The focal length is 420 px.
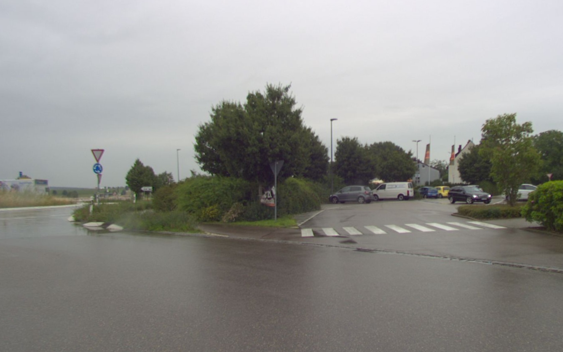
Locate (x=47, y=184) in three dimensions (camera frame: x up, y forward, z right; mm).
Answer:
(-1211, 63753, -33328)

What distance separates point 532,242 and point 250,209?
521 inches

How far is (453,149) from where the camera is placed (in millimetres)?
73518

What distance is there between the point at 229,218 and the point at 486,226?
11415mm

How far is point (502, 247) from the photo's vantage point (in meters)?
9.62

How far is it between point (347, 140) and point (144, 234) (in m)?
31.7

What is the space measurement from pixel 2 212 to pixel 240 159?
22.3m

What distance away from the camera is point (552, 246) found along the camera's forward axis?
11598mm

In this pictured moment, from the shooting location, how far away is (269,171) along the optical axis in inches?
770

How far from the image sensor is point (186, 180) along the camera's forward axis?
30227mm

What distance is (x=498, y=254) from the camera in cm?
871

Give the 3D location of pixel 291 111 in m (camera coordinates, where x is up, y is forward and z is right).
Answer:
(2.88, 19.61, 0.51)

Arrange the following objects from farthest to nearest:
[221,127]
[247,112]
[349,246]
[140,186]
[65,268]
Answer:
[140,186], [221,127], [247,112], [349,246], [65,268]

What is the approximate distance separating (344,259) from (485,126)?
11761 millimetres

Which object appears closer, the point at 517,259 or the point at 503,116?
the point at 517,259

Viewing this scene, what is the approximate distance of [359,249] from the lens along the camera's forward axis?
34.9 ft

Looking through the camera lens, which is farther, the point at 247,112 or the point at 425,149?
the point at 425,149

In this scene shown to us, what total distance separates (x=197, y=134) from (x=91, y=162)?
6.04 m

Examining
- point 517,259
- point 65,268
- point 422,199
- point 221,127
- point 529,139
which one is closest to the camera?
point 517,259

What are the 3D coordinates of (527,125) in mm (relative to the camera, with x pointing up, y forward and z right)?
(2121, 17201, 10522)

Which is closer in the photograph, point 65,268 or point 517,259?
point 517,259

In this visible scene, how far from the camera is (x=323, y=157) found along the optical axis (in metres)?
42.5

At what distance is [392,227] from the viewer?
50.2 feet
